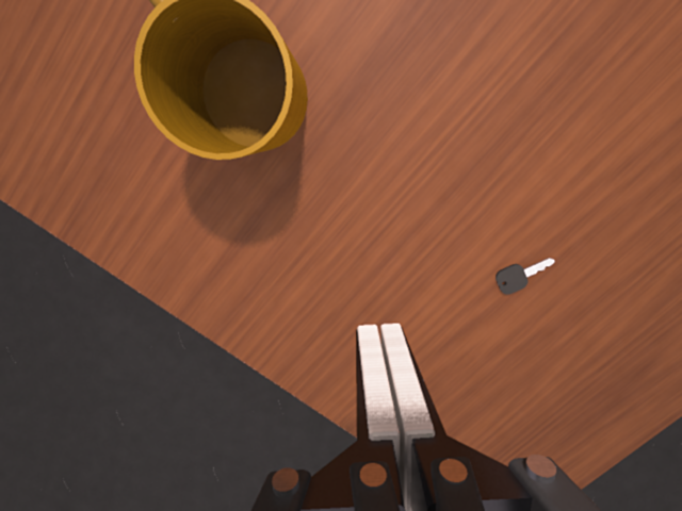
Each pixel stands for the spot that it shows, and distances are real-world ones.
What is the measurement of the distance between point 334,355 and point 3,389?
1271 mm

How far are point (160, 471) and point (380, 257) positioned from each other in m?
1.272

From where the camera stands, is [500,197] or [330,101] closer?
[330,101]

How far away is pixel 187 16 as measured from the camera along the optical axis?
0.631 ft

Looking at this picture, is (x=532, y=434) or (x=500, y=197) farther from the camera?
(x=532, y=434)

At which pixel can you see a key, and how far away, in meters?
(518,276), 0.313 meters

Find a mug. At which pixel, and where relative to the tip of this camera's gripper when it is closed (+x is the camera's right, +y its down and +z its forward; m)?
(218, 78), offset (-0.099, -0.157, 0.146)

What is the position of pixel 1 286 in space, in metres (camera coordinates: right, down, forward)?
(-0.901, 0.083, 0.990)

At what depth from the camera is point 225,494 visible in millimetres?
1222

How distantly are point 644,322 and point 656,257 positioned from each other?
0.061 meters

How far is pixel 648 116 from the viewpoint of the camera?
27.7 centimetres

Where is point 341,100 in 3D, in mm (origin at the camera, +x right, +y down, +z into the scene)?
(0, -113, 273)

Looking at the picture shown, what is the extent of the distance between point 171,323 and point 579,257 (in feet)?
3.259

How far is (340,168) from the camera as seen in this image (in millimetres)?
288

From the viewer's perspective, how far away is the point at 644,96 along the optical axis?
272mm

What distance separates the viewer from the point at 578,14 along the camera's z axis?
256mm

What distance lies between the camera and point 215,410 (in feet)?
3.664

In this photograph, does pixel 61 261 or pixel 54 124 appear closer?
pixel 54 124

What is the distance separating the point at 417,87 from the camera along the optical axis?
0.270m
